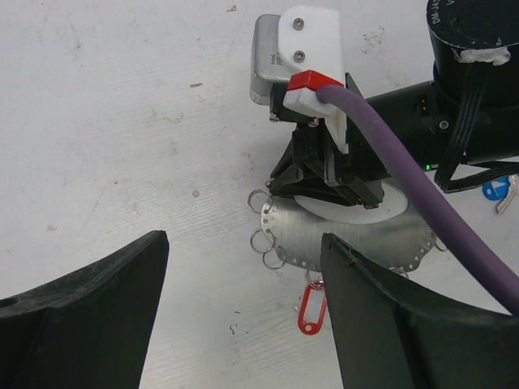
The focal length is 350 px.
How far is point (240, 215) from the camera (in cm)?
33.5
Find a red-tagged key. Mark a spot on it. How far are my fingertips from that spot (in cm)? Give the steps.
Where the fingertips would meet: at (242, 238), depth ≈ 14.9 cm
Red-tagged key: at (310, 319), depth ≈ 32.3 cm
Ahead = object depth - fingertip depth = 32.3 - 14.9 = 17.4 cm
Right of the fingertips ≈ 5.7 cm
Down from the fingertips ≈ 9.5 cm
Distance = √(ahead² + right² + down²) = √(17.4² + 5.7² + 9.5²) = 20.6 cm
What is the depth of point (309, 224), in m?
0.336
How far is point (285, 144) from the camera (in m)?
0.347
